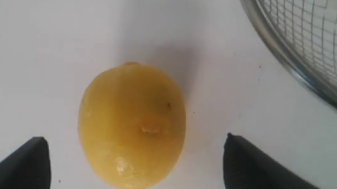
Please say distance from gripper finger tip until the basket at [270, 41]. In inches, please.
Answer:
2.7
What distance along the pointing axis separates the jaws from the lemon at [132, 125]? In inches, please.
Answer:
1.2
